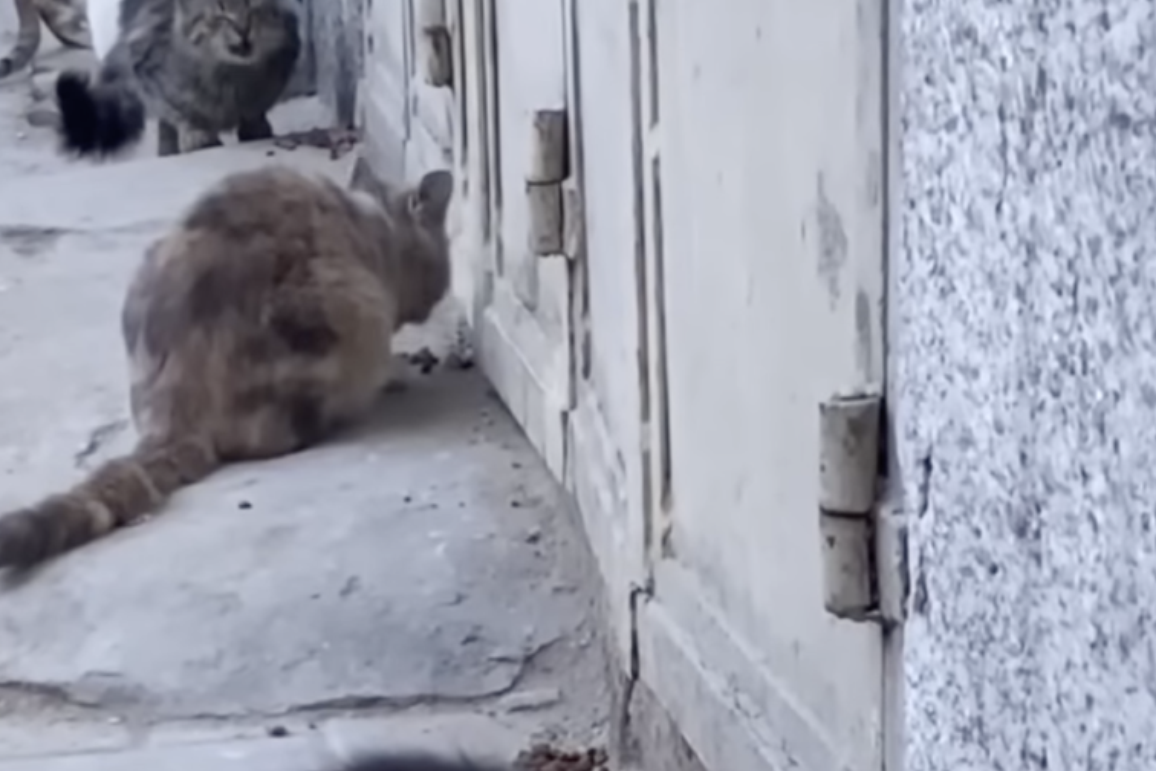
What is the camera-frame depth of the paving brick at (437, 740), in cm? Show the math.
Edges: (321, 732), (527, 737)
Actual size across the view ≈ 31.7 cm
Size in the image = √((527 − 321)² + (737 − 732)²) = 206 px
Focal length ≈ 2640 px
Depth = focal length × actual size ÷ size in the image = 2640 × 31.7 ÷ 206 = 406.3 cm
